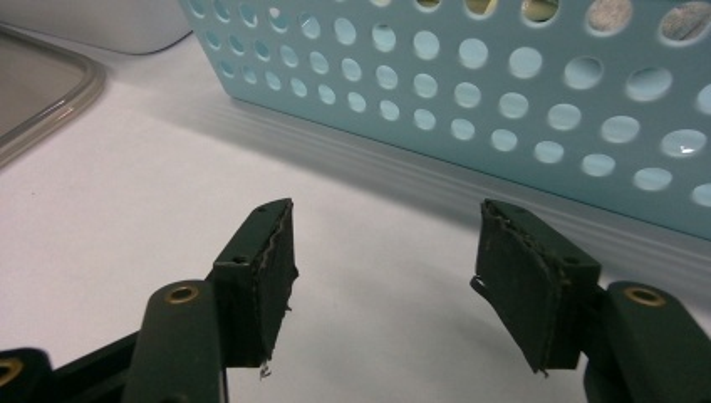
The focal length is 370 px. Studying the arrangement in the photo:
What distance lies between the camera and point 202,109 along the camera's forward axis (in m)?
0.199

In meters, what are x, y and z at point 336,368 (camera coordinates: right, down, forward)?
(-0.006, 0.051, 0.110)

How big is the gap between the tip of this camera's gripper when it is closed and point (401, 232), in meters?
0.027

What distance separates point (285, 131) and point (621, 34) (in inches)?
5.31

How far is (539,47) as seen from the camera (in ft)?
0.322

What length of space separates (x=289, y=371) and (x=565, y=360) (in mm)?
77

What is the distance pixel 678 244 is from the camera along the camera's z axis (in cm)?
12.1

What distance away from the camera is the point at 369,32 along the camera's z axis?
122 millimetres

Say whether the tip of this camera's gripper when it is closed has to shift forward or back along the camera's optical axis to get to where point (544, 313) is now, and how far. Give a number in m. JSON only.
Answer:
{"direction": "back", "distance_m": 0.044}

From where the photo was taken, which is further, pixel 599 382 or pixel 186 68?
pixel 186 68

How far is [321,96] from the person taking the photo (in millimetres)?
160

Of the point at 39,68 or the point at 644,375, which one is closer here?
the point at 644,375

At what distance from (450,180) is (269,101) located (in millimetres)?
98

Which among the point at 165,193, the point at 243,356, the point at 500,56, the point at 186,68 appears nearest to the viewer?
the point at 243,356

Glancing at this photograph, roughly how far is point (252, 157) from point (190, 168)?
0.030 meters

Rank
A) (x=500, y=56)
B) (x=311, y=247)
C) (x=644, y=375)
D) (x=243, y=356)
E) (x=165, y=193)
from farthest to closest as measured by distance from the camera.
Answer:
(x=165, y=193)
(x=311, y=247)
(x=500, y=56)
(x=243, y=356)
(x=644, y=375)

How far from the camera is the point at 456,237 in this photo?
0.435ft

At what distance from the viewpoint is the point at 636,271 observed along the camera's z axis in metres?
0.117

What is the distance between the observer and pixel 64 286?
0.140m

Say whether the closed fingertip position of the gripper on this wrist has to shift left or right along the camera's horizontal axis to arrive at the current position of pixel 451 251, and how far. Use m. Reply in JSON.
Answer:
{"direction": "right", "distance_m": 0.026}

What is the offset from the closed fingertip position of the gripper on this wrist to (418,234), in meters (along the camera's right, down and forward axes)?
(0.015, 0.006, 0.023)

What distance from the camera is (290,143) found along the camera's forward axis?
17.4 cm

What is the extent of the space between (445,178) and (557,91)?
5.4 centimetres

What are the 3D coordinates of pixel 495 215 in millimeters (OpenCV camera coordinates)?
(35, 3, 89)

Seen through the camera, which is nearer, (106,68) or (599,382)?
(599,382)

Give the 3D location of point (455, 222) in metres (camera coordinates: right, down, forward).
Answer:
(0.038, 0.008, 0.137)

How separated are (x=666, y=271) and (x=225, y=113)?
0.654 feet
